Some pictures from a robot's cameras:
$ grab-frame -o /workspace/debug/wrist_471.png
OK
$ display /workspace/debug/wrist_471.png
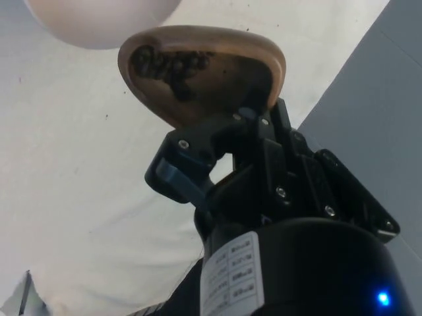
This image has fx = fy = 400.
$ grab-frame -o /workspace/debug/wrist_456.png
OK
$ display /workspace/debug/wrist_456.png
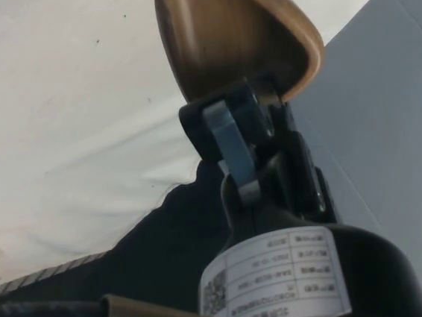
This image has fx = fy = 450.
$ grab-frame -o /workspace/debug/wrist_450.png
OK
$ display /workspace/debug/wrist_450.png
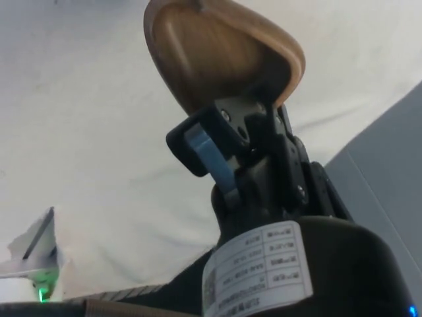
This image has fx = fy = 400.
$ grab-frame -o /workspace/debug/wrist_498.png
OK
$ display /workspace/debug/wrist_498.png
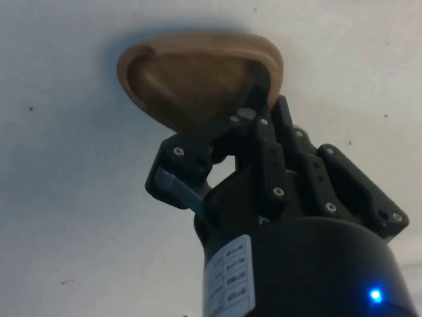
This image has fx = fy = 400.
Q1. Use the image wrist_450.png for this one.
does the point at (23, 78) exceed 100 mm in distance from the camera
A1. Yes

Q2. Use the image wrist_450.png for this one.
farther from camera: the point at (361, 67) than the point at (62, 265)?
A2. No

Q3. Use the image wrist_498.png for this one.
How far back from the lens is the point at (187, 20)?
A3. Its depth is about 245 mm.

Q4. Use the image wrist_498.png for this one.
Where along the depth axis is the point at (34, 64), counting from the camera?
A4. 253 mm or so.

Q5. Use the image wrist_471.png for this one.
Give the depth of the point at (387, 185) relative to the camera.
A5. Maybe 1221 mm.

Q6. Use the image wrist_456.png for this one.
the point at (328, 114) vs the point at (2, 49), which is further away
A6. I'd go with the point at (328, 114).

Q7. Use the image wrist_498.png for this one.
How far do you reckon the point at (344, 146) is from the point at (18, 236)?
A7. Straight line: 297 mm.

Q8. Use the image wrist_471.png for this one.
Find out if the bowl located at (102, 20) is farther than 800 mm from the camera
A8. No

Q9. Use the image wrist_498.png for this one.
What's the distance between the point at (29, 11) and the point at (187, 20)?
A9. About 90 mm, straight-line.

